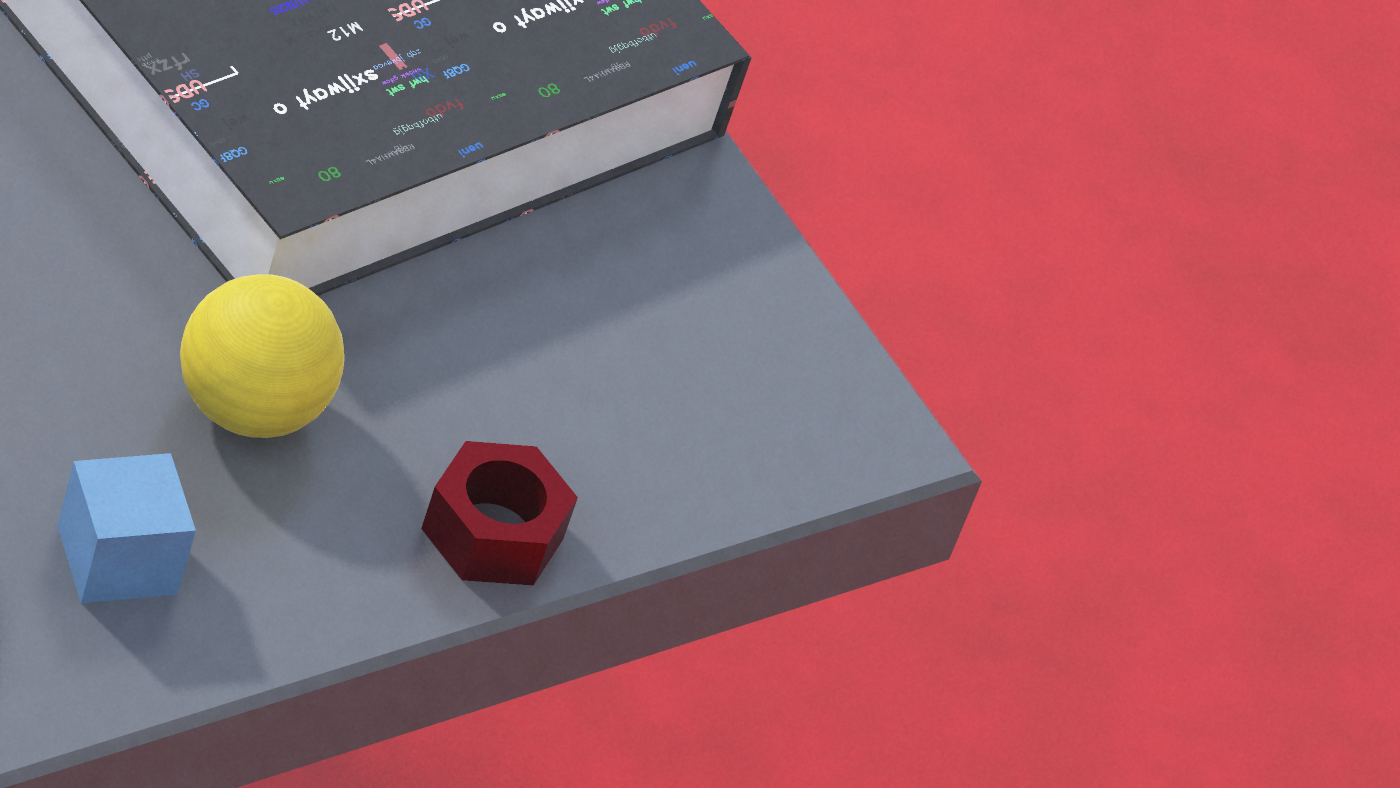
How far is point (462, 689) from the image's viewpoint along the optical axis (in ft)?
4.008

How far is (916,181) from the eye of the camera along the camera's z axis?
7.540ft

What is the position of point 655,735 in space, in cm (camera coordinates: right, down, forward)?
(-1.5, 11.8, 208.5)

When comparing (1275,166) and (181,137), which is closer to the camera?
(181,137)

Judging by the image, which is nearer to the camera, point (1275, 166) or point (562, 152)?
point (562, 152)

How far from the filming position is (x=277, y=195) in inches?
48.77

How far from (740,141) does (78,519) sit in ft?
3.670

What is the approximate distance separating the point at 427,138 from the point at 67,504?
0.122 meters

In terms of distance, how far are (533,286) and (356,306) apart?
0.040 metres

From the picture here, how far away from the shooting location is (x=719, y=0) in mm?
2338

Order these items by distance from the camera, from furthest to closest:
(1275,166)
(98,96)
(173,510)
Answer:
(1275,166), (98,96), (173,510)

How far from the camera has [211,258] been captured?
1257 millimetres

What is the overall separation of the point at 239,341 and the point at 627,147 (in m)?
0.129

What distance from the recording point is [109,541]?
117.6 cm

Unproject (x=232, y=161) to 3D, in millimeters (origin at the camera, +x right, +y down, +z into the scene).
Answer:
(-96, -48, 1242)

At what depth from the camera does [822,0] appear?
2.352 meters

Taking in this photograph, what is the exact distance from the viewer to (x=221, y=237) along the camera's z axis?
1.253 metres
